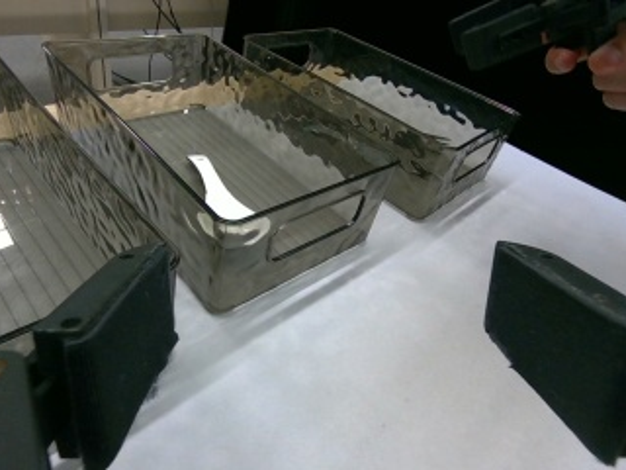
Operator: I need to know if pixel (106, 81) is closer than 0.2m to the camera. (Y/N)
Robot: N
Operator: From this vantage point, how far off is the white spoon near (214, 192)? Roughly is fine.
Robot: 0.33m
Operator: Is pixel (98, 263) or pixel (220, 61) the nearer one?
Robot: Pixel (98, 263)
Operator: How far off is the white spoon near (214, 192) from pixel (525, 235)? Roughly is fine.
Robot: 0.29m
Operator: From the camera's viewpoint, is pixel (345, 425) closer in than pixel (591, 235)? (Y/N)
Robot: Y
Operator: What's the depth of pixel (525, 235) in this frame? Roughly is fine.
Robot: 0.41m
Operator: From the camera, how far is pixel (425, 333)? Roughly is fine.
Robot: 0.29m
Operator: Distance from pixel (98, 263) to pixel (220, 61)? Roughly is fine.
Robot: 0.25m
